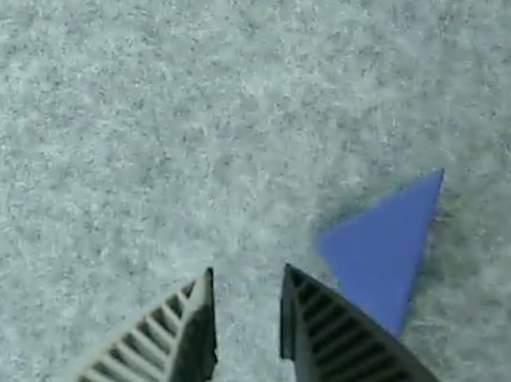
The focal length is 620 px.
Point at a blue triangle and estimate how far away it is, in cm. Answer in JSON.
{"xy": [372, 253], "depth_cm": 19.8}
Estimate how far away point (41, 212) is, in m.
0.210
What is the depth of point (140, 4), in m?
0.221
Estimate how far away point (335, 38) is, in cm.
22.0
